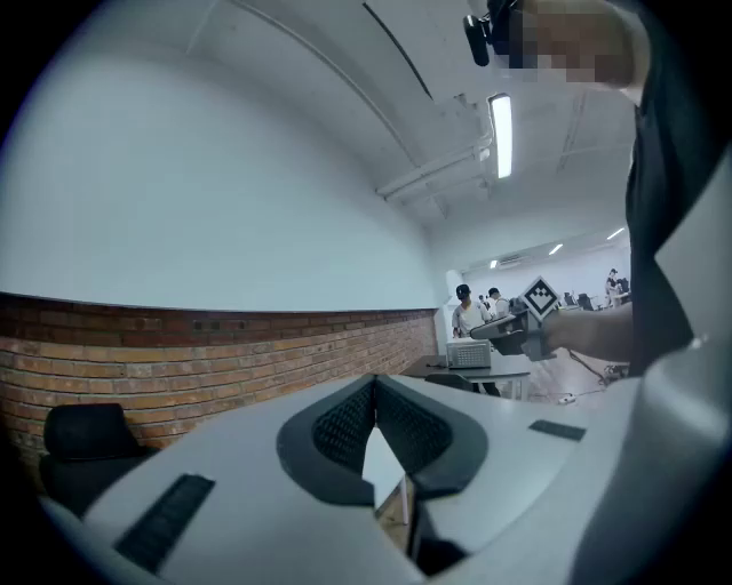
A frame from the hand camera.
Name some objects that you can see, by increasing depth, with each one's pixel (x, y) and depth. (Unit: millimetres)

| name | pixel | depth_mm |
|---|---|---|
| white table | [514, 369] | 1155 |
| black office chair | [454, 381] | 1270 |

